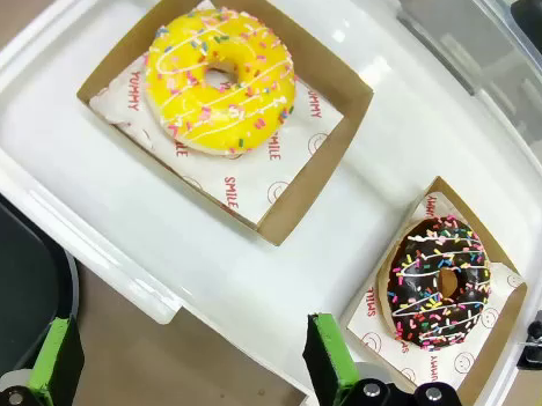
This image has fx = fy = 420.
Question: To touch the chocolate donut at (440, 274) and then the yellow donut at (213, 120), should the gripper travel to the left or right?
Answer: Left.

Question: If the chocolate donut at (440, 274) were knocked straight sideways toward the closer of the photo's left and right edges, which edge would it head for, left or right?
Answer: Right.

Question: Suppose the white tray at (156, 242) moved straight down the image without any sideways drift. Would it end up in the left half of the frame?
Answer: Yes.

